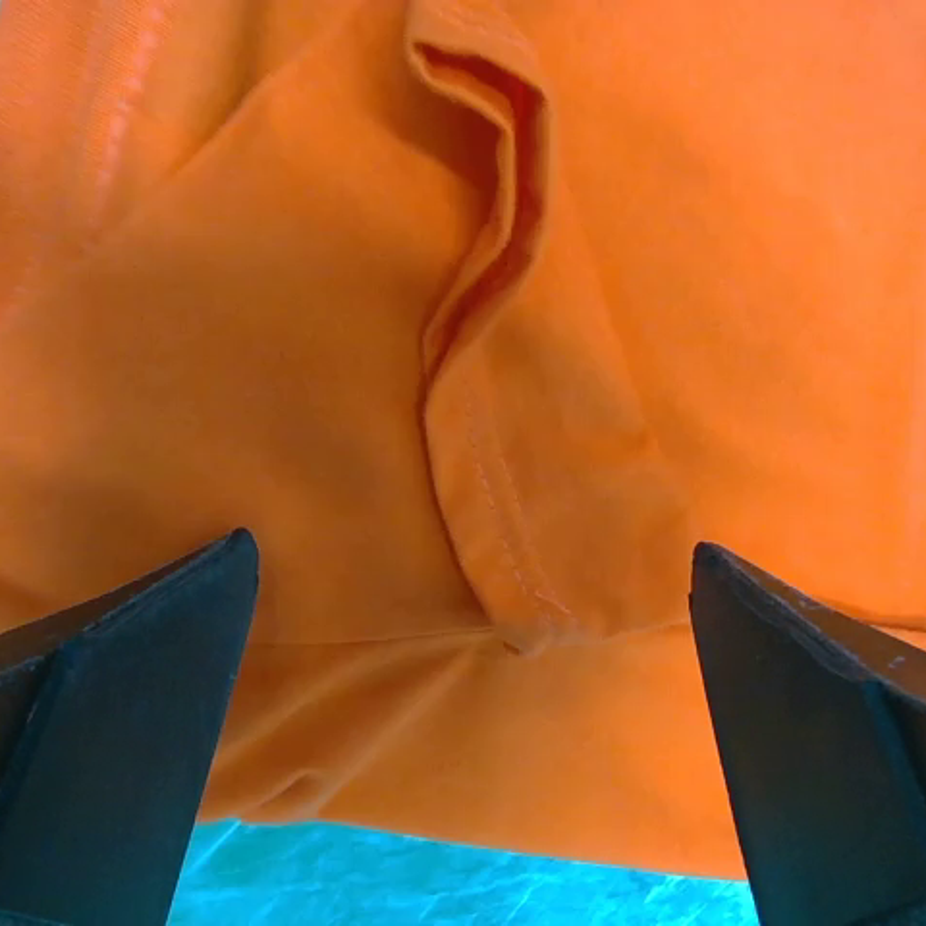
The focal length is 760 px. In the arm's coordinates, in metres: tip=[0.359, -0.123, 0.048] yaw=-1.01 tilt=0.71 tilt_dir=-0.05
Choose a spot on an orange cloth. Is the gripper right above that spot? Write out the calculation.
Orange cloth: at (496, 303)
Spot straight below the gripper: (414, 503)
Error right in the picture ≈ 0.015 m
Error up in the picture ≈ 0.046 m
Picture right, in the arm's axes = (cos(yaw), sin(yaw)) = (cos(-1.01), sin(-1.01)) = (0.532, -0.847)
Picture up, in the arm's axes = (-sin(yaw), cos(yaw)) = (0.847, 0.532)
Move = error right · picture right + error up · picture up = 0.015 · (0.532, -0.847) + 0.046 · (0.847, 0.532) = (0.047, 0.012) m
New position = tip + move = (0.359, -0.123) + (0.047, 0.012) = (0.406, -0.111) m
Distance to move = √(0.047² + 0.012²) = 0.049 m
Lined up (within 0.02 m)? 0.049 ≥ 0.02, so no
